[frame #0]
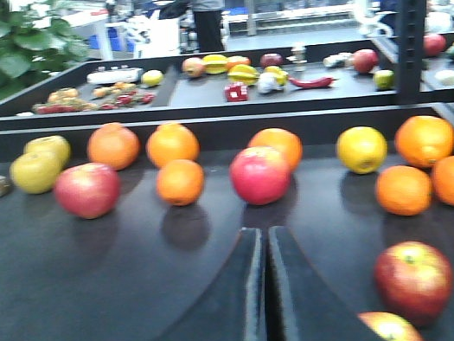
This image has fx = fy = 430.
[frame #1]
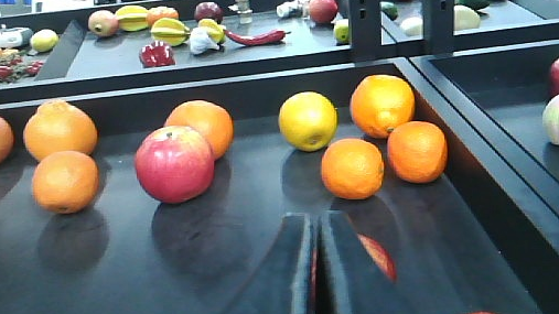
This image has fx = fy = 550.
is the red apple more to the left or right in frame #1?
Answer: Left.
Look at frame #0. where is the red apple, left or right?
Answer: Left.
